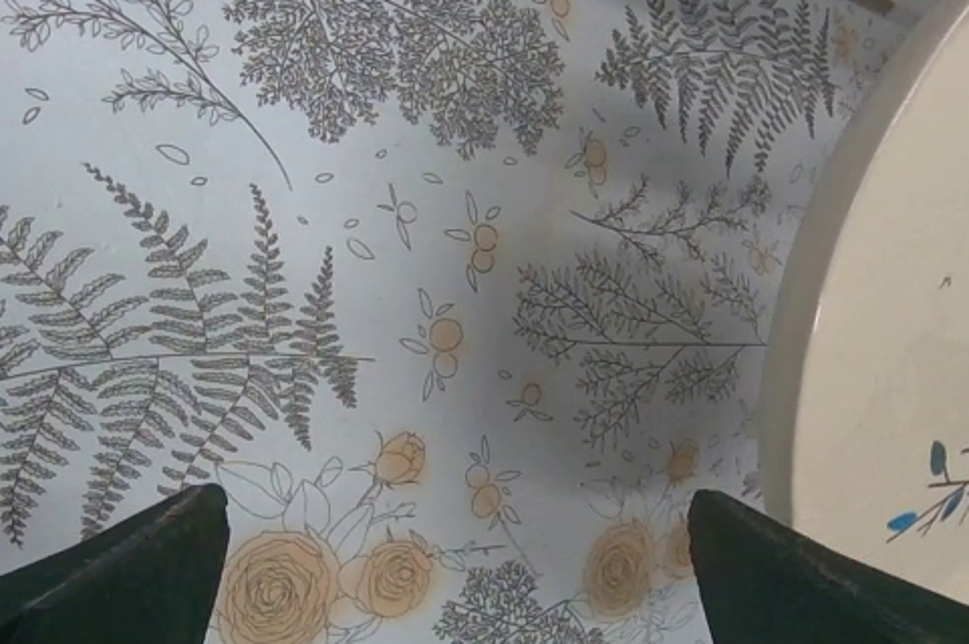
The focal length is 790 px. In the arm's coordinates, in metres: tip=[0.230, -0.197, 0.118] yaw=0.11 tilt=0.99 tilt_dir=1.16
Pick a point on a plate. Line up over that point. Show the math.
Plate: at (943, 387)
Where the gripper would land: (251, 456)
Gap right in the image ≈ 0.143 m
Gap up in the image ≈ 0.022 m
Image right, in the arm's axes = (cos(yaw), sin(yaw)) = (cos(0.11), sin(0.11)) = (0.994, 0.110)
Image up, in the arm's axes = (-sin(yaw), cos(yaw)) = (-0.110, 0.994)
Move = gap right × image right + gap up × image up = 0.143 × (0.994, 0.110) + 0.022 × (-0.110, 0.994) = (0.140, 0.038) m
Target = tip + move = (0.230, -0.197) + (0.140, 0.038) = (0.370, -0.159) m
Length of the move = √(0.140² + 0.038²) = 0.145 m
Lined up before moving (within 0.02 m)? 0.145 ≥ 0.02, so no
